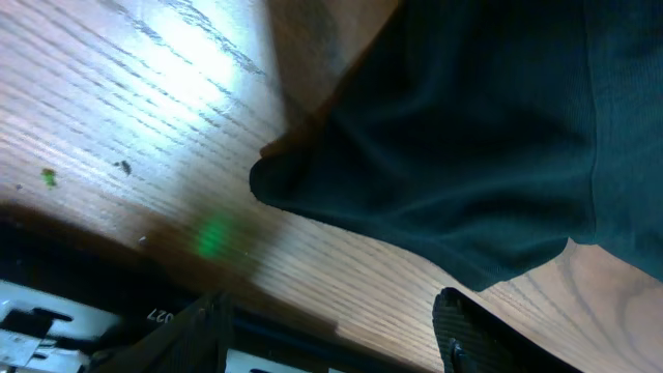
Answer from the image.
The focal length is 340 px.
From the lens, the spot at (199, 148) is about 139 millimeters away.
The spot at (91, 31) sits 110 millimeters from the camera.
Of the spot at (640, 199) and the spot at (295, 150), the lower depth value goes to the spot at (295, 150).
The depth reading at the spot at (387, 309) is 222 millimeters.
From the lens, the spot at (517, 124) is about 141 millimeters away.
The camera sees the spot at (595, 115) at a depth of 142 millimeters.
